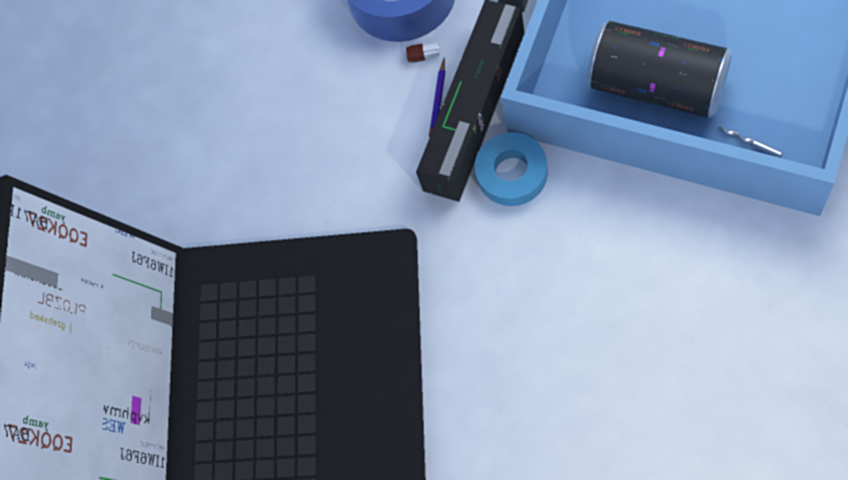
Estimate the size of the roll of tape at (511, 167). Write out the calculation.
True span ≈ 7.1 cm
Edges: (511, 133), (511, 205)
Apparent span = 205 - 133 = 72 px
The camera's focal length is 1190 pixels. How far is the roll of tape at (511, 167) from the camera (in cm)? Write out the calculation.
Depth = focal length × true span / apparent span = 1190 × 7.1 / 72 = 117.3 cm
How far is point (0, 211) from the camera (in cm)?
97.0
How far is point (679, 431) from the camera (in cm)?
102.9
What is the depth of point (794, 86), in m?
1.125
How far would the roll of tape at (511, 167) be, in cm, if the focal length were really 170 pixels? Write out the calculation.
Depth = focal length × true span / apparent span = 170 × 7.1 / 72 = 16.8 cm
